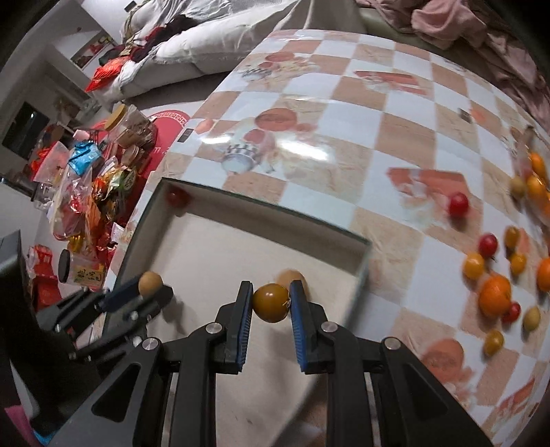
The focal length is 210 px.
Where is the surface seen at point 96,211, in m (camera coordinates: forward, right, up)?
(0.422, -0.465, 0.063)

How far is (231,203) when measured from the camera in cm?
18.4

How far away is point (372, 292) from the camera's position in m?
0.145

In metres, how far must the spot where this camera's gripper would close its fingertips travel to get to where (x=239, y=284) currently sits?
0.053

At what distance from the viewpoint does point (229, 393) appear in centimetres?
14.6

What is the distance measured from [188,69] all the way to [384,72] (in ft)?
4.515

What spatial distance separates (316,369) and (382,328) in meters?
0.102

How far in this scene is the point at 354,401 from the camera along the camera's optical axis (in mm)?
41

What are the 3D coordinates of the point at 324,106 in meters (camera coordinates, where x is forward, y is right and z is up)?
(0.207, 0.063, 0.149)

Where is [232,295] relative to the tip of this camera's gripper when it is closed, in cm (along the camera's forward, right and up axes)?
(4.4, -3.3, -1.5)

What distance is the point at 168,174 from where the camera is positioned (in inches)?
9.73

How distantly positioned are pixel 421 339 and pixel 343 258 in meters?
0.099

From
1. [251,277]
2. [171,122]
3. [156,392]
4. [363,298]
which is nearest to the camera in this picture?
[156,392]

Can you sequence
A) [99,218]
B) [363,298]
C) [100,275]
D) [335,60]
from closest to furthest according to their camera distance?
[363,298]
[335,60]
[99,218]
[100,275]

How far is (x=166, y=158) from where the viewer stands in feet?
0.850

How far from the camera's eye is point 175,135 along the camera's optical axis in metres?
0.581

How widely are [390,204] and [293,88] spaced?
0.641ft

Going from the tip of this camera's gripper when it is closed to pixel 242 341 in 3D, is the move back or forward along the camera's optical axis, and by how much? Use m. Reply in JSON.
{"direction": "back", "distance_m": 0.055}

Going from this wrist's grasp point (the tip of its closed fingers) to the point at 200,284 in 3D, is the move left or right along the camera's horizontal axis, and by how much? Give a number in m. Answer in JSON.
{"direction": "left", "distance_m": 0.065}

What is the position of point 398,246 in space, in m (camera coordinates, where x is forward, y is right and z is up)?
(0.148, 0.104, -0.010)

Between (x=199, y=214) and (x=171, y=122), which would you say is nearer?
(x=199, y=214)

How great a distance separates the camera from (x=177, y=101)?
125.3 centimetres

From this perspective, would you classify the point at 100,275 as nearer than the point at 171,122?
Yes

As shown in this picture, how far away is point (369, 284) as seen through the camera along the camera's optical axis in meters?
0.148

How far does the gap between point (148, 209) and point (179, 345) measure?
0.176 m

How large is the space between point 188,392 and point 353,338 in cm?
6.0

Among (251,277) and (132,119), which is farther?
(132,119)
